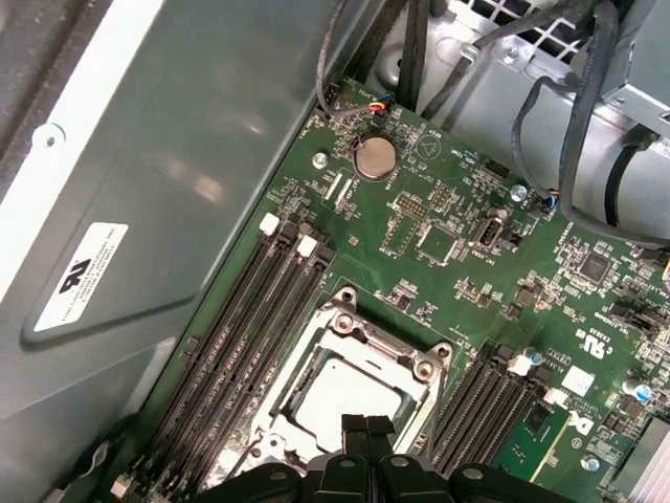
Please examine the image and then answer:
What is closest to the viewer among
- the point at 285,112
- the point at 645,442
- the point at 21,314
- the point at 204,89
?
the point at 21,314

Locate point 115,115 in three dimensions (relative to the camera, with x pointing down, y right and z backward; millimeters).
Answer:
(-28, -44, -82)

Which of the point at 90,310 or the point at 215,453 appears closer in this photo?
the point at 90,310

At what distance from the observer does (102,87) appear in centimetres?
6.2

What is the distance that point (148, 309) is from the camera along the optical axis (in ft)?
0.511

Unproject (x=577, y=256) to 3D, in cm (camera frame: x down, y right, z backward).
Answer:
(0.0, 12.1, -20.6)

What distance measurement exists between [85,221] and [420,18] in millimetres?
192

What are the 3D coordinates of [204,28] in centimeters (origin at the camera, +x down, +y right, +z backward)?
(-5.2, -3.0, -9.4)

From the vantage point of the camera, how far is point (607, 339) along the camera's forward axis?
20.6 centimetres

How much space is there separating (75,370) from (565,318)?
21.2 cm

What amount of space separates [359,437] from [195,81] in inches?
4.35

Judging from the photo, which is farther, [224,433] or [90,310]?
[224,433]

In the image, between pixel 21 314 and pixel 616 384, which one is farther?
pixel 616 384

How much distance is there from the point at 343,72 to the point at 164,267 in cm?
14.3

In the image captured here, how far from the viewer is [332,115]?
208mm

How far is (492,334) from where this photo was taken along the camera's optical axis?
20.8 centimetres

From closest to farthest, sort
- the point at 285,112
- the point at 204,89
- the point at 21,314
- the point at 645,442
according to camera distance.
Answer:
1. the point at 21,314
2. the point at 204,89
3. the point at 285,112
4. the point at 645,442

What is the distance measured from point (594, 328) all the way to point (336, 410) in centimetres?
13.5

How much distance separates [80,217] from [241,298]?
12.4 centimetres

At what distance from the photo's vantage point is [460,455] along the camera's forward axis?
20.6 centimetres

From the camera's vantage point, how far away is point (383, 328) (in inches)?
8.22

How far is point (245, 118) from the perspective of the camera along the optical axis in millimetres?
145

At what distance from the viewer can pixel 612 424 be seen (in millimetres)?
206
